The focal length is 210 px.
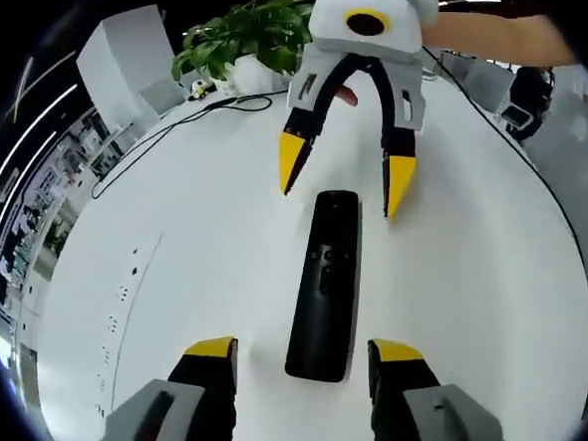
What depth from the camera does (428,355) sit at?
0.10 m

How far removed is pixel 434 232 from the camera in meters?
0.16

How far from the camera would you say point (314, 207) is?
0.20 meters

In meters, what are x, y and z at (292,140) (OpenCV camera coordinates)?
(-0.002, -0.065, 0.162)

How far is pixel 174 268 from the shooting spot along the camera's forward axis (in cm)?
19.7

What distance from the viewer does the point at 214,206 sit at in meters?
0.24

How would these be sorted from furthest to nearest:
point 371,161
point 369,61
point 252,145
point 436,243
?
point 252,145 > point 371,161 > point 436,243 > point 369,61

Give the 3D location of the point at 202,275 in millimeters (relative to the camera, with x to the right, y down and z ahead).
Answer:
(-88, 51, 184)

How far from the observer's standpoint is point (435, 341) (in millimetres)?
105

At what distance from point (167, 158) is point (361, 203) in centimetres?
40.7

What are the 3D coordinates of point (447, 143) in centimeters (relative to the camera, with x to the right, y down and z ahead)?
(22.2, -11.8, 23.3)

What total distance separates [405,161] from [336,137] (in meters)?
0.15

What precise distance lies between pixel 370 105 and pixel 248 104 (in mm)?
295

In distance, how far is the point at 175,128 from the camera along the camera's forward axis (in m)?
0.53

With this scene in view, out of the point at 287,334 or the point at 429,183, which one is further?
the point at 429,183

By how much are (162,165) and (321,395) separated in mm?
461

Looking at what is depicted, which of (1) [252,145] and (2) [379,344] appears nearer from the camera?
(2) [379,344]

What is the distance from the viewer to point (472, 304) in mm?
111

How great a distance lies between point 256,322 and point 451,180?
0.25m

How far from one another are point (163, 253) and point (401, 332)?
25.2 cm

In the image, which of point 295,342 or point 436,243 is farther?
point 436,243

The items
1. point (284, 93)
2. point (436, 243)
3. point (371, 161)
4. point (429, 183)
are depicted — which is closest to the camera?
point (436, 243)

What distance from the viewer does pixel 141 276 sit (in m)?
0.20
